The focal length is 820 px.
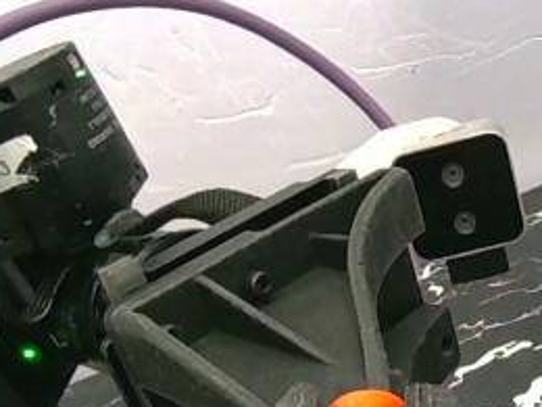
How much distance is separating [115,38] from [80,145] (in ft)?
1.288

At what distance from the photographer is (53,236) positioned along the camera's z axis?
281mm

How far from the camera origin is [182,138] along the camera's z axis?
676 millimetres

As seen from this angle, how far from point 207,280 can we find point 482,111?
0.527 m

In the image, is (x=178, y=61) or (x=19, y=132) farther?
(x=178, y=61)

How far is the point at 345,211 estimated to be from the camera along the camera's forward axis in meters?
0.241

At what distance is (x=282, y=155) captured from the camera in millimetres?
687

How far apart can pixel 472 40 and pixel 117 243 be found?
46.3 centimetres

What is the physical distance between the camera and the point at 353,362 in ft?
0.605

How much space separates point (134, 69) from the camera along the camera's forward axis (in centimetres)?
65.7

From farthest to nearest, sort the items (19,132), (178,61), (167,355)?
(178,61)
(19,132)
(167,355)

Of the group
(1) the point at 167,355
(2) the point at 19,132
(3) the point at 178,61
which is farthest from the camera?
(3) the point at 178,61

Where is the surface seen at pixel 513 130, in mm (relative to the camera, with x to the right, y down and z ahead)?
(210, -64, 700)

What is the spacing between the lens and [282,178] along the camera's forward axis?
0.693 metres

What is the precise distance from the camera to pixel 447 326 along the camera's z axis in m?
0.265

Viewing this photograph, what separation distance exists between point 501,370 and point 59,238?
299mm

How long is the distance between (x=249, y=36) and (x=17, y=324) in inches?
15.72

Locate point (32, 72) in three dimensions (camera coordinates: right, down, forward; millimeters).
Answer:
(-69, -38, 264)

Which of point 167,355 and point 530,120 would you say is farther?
point 530,120

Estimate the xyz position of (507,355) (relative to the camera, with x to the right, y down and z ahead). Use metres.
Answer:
(0.146, 0.094, 0.489)

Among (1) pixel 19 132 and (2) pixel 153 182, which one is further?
(2) pixel 153 182

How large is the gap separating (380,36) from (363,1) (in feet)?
0.098

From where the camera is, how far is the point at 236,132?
2.224 feet
